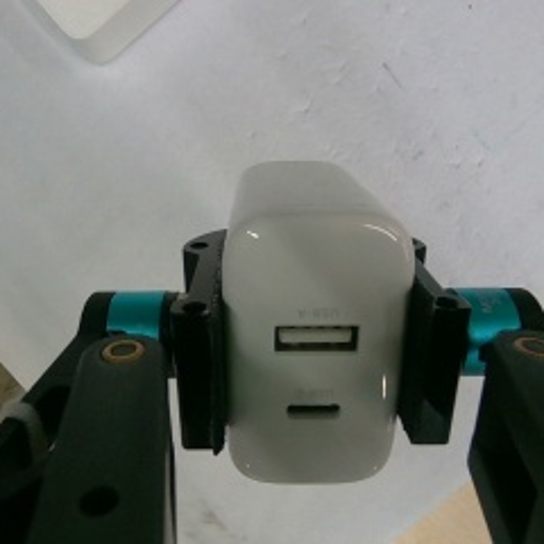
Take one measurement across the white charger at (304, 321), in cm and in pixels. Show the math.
Physical span ≈ 3.2 cm
Opposite edges: (225, 321), (404, 321)
Span in the image = 404 - 225 = 179 px
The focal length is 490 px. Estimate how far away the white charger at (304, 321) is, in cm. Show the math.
Distance from the camera = focal length * physical span / span in the image = 490 * 3.2 / 179 = 8.8 cm
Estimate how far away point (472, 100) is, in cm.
23.6
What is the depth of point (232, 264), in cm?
8.5
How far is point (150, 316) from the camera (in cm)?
8.9
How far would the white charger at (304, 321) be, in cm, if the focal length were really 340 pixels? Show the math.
Distance from the camera = focal length * physical span / span in the image = 340 * 3.2 / 179 = 6.1 cm
